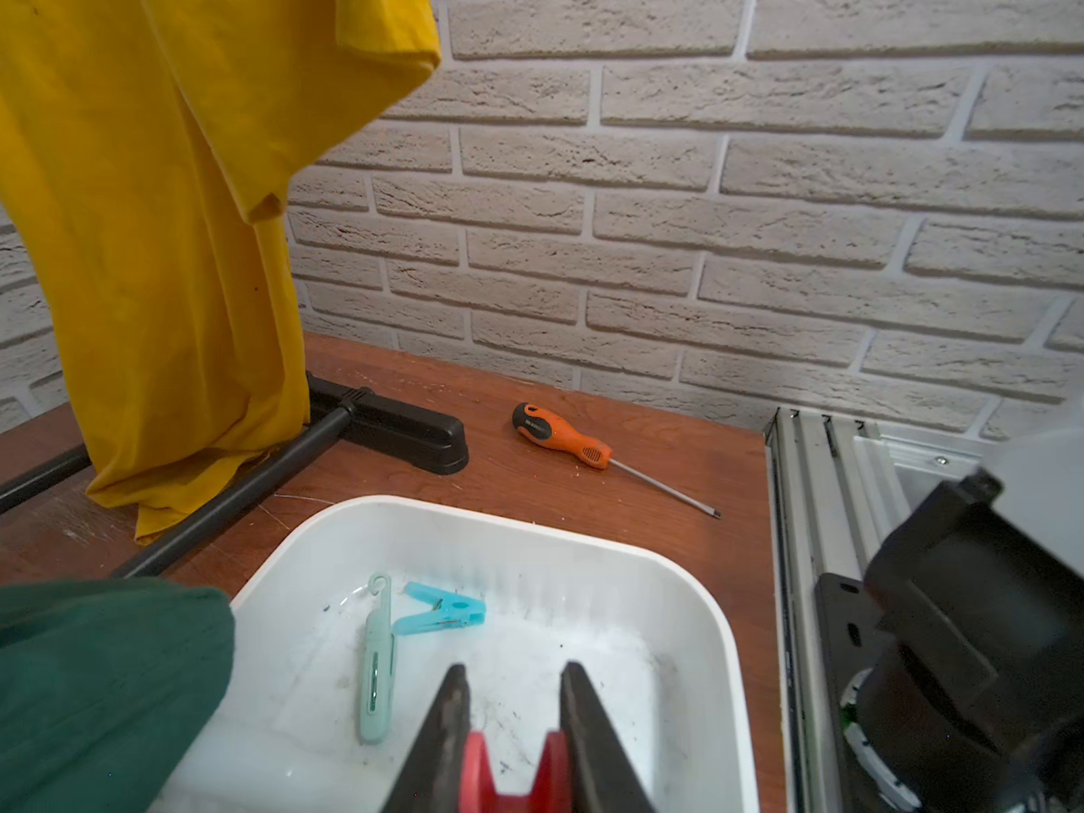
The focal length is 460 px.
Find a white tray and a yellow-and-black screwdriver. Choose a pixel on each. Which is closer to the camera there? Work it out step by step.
White tray: at (593, 602), depth ~ 28.1 cm
Yellow-and-black screwdriver: at (539, 425), depth ~ 42.3 cm
Depths: 28.1 < 42.3
Closer: white tray
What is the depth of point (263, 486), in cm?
35.5
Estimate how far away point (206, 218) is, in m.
0.233
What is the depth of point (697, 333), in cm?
48.2
